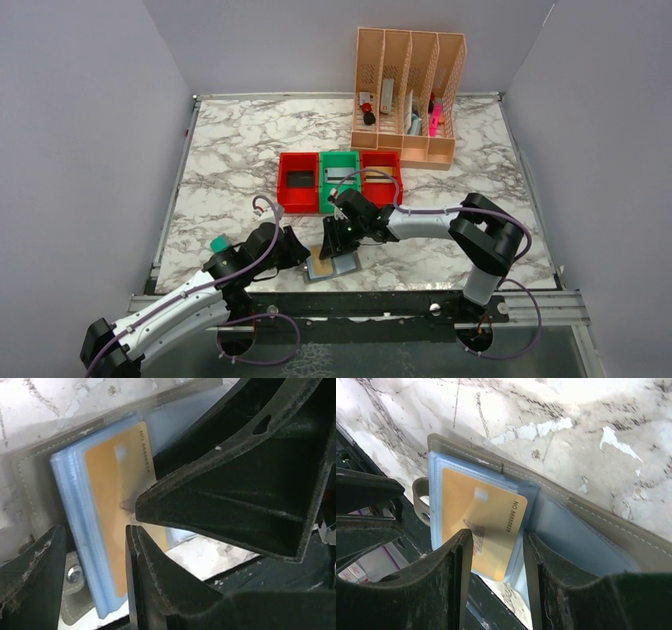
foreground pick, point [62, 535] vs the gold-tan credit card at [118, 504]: point [62, 535]
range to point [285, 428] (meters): 0.139
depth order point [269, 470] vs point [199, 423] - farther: point [199, 423]
